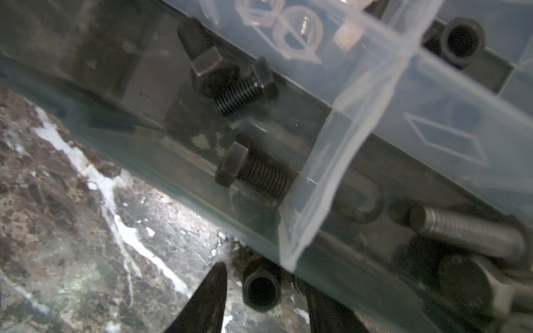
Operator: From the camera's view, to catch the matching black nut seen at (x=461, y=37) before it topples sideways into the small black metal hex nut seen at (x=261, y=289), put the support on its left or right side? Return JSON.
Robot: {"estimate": "left"}
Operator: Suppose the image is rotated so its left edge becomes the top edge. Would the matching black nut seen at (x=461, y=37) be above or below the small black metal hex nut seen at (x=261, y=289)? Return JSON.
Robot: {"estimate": "below"}
